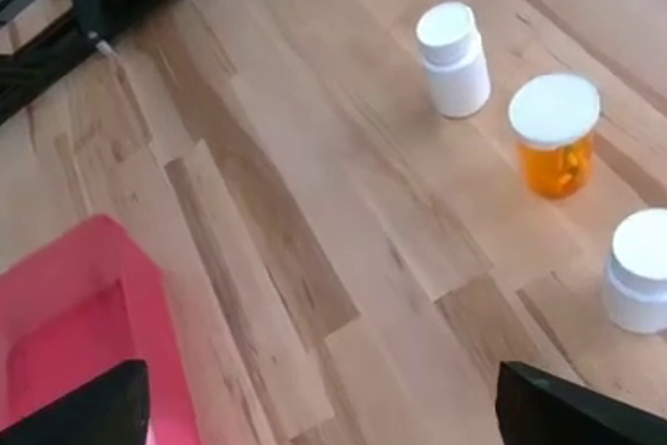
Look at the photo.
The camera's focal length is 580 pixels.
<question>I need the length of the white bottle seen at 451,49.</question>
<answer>7.6cm</answer>
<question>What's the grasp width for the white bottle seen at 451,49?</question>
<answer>3.7cm</answer>
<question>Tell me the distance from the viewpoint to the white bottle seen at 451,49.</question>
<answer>35.7cm</answer>
